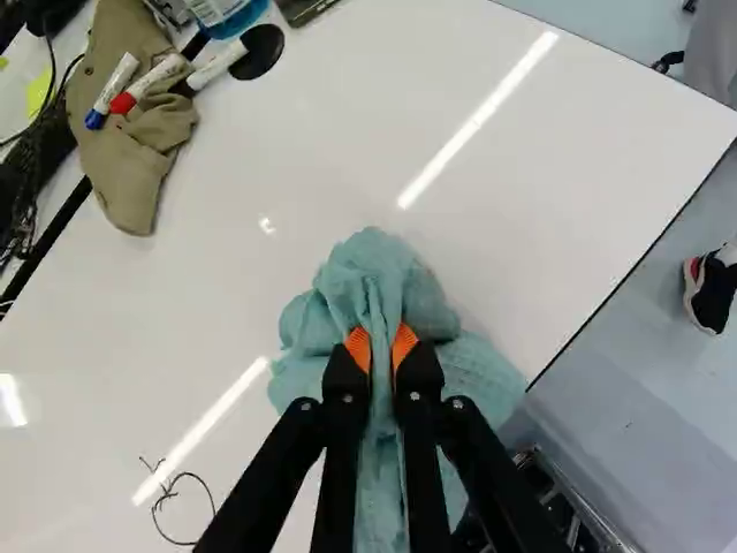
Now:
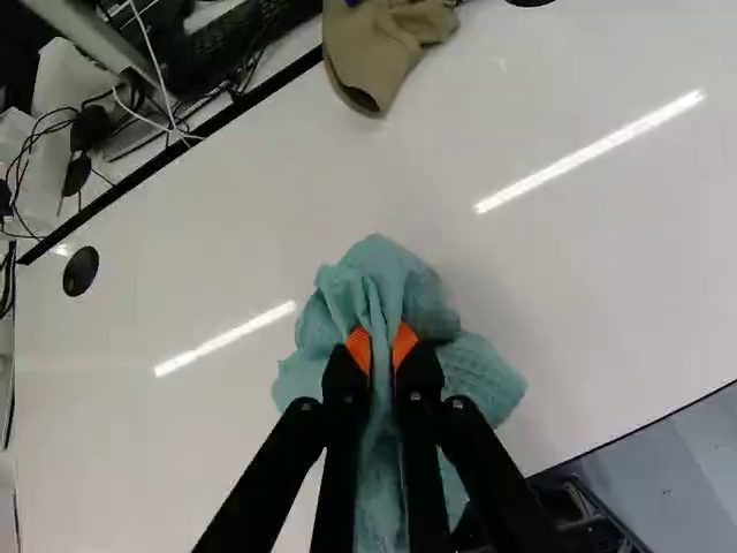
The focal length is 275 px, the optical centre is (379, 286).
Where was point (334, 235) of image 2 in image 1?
[137, 376]
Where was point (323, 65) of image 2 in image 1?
[94, 193]
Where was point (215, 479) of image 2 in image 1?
out of view
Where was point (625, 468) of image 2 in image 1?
[582, 416]
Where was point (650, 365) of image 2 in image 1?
hidden
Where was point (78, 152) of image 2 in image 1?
out of view
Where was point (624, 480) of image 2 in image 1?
[586, 428]
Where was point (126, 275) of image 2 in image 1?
out of view
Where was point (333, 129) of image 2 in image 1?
[114, 261]
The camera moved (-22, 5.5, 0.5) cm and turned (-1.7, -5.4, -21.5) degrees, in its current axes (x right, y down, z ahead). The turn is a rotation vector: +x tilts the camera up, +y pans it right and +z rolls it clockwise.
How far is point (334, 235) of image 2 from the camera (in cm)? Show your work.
Match in image 1: (137, 376)
Lens distortion: small
With the camera's turn undone = (137, 376) rotated by (1.7, 5.4, 21.5) degrees = (167, 278)
Disparity in x = 167 - 334 = -167 px
Pixels from centre = 167 - 379 = -212 px
Depth = (focal length * move right - pixels from centre * move ahead) / disparity = (275 * (-22) - (-212) * 0.5) / (-167) = (-6050 - (-106)) / (-167) = -5944 / (-167) = 35.6 cm
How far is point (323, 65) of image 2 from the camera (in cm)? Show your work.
Match in image 1: (94, 193)
Lens distortion: too large to triangulate
Depth by eye ≈ 42.6 cm
